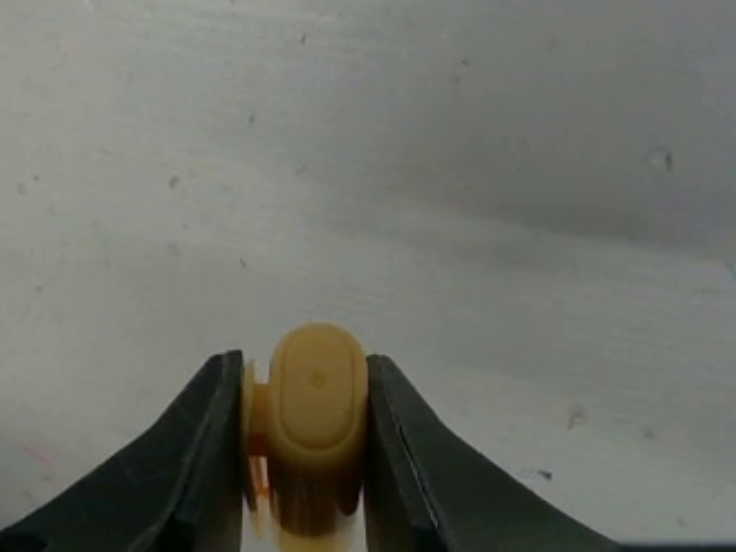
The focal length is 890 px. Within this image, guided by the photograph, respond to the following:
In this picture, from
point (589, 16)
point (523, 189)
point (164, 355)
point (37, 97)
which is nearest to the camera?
point (589, 16)

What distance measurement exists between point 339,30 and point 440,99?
0.023 metres

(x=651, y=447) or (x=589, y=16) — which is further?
(x=651, y=447)

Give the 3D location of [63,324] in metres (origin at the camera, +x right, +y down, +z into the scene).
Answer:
(-0.081, 0.013, 0.231)

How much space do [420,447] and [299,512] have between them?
3.7 centimetres

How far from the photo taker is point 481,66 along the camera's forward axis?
0.156 metres

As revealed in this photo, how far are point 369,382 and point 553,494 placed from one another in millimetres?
92

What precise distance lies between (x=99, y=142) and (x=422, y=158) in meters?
0.074

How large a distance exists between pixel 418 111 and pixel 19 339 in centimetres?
14.0

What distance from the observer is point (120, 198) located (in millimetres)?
200

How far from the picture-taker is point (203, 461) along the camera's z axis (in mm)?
101

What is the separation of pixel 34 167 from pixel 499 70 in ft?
0.369

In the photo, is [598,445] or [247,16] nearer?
[247,16]

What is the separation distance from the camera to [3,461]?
0.914 feet

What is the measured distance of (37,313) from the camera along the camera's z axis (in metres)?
0.232

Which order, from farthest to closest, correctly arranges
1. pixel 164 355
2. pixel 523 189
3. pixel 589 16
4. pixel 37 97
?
pixel 164 355 → pixel 37 97 → pixel 523 189 → pixel 589 16

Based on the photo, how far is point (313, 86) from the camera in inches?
6.62

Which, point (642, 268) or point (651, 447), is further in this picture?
point (651, 447)

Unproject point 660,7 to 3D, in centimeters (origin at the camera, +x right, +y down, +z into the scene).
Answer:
(4.7, -4.3, 14.1)

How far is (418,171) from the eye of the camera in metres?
0.172

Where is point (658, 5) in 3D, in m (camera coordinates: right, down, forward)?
(0.047, -0.044, 0.141)

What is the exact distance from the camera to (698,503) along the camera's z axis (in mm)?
201

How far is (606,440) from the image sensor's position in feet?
0.650
